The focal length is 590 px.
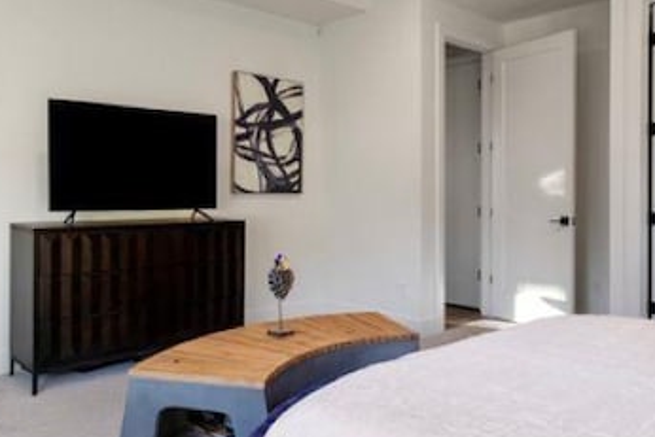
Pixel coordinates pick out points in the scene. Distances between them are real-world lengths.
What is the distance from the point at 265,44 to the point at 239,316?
2286 mm

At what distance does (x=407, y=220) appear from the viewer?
15.4 feet

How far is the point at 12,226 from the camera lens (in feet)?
11.1

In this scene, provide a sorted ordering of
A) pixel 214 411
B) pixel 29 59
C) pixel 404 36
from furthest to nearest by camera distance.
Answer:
pixel 404 36, pixel 29 59, pixel 214 411

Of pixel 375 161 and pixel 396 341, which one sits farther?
pixel 375 161

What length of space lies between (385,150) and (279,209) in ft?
3.30

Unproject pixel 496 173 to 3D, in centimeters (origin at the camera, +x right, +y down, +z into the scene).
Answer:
(144, -39, 522)

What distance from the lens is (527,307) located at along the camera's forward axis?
5016 mm

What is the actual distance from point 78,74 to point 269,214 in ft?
6.17

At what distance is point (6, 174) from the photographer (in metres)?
3.41

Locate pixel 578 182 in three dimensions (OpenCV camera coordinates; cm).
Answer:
(208, -30, 515)

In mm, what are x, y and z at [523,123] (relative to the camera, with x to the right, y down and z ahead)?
(1598, -783, 5021)

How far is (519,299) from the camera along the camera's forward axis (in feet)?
16.6

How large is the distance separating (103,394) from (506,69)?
4067mm

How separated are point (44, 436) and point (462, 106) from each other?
4.72m

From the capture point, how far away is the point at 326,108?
5278 millimetres

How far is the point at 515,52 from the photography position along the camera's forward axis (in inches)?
199

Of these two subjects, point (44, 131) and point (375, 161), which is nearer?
point (44, 131)

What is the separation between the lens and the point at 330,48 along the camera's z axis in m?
5.22

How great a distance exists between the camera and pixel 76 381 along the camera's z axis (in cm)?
333

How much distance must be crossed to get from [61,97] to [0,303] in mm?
1349

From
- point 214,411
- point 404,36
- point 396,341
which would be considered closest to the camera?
point 214,411
